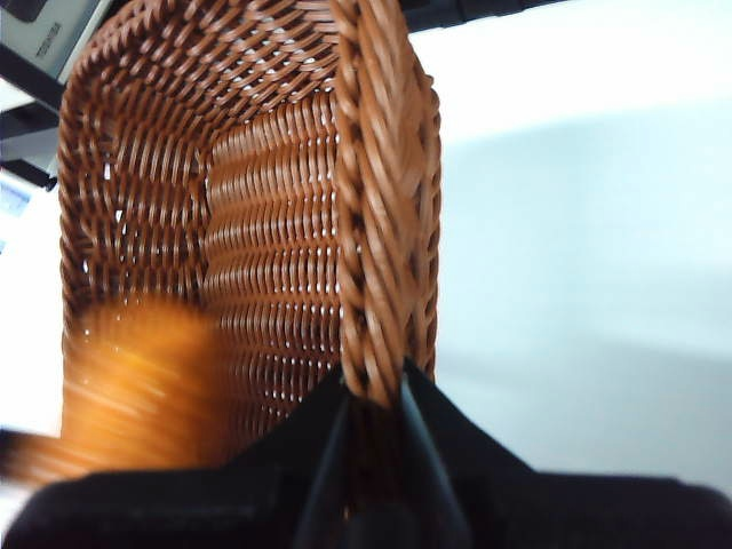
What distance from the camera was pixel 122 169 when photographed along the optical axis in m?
0.24

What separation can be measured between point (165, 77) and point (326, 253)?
0.350ft

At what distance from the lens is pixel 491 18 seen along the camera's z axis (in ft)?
1.36

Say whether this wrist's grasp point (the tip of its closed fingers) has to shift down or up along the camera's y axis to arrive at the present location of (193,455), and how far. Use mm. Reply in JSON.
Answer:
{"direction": "down", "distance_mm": 50}

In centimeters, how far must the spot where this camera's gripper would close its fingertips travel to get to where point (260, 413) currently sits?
11.6

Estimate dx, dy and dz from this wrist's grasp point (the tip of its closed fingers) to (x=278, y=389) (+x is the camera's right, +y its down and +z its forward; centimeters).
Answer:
(-4.1, 1.9, 9.3)

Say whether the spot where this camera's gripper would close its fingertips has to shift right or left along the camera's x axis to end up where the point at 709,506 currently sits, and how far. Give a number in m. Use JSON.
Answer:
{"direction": "right", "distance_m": 0.035}

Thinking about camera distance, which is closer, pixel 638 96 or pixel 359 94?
pixel 359 94

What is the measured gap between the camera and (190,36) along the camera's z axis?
0.669ft

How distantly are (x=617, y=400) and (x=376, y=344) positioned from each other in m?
0.20

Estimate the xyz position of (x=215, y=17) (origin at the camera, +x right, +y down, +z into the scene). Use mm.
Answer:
(-60, -97, 196)

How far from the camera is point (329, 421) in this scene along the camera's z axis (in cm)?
9.6

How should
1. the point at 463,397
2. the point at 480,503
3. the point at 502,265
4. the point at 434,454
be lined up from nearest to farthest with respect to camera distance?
the point at 480,503
the point at 434,454
the point at 463,397
the point at 502,265

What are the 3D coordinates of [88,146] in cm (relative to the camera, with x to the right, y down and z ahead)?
(-12.8, -5.6, 23.2)

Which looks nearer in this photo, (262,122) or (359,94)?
(359,94)

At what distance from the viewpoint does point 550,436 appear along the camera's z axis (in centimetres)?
26.8

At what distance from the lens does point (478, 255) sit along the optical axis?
1.077 feet

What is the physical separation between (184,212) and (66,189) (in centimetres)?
5.0

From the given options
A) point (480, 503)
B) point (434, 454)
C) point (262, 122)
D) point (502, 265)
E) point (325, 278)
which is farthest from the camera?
point (502, 265)

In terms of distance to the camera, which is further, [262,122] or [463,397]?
[463,397]

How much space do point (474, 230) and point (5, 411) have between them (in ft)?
2.02

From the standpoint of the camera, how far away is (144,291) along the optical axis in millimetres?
242

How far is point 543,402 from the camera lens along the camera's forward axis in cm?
27.6

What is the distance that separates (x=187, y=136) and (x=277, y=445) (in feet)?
0.67

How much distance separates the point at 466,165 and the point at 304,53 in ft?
0.61

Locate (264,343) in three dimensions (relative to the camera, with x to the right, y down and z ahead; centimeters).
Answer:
(-4.7, 3.0, 22.2)

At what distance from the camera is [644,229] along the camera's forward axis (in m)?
0.28
